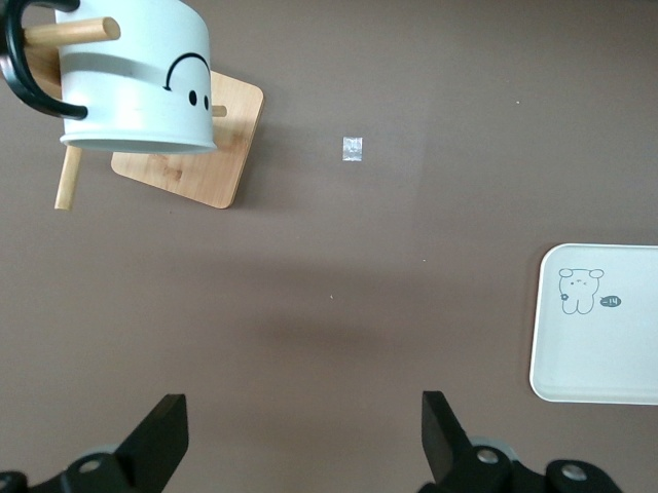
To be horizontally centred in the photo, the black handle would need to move right.
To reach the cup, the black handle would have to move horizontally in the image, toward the right.
